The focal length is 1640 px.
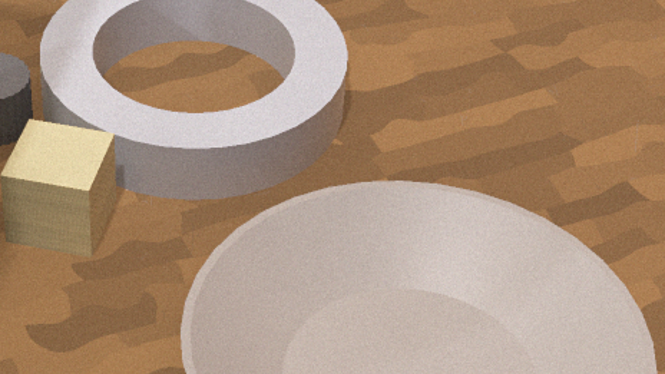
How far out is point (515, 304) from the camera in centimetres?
54.4

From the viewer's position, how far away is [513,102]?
0.638 metres

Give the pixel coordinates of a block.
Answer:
(59,188)

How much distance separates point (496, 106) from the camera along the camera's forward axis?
635 millimetres

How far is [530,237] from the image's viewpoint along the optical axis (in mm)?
550

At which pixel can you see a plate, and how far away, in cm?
(422, 354), 52.9 cm

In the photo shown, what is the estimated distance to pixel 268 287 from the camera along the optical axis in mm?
535

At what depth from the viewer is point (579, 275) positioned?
1.767 ft
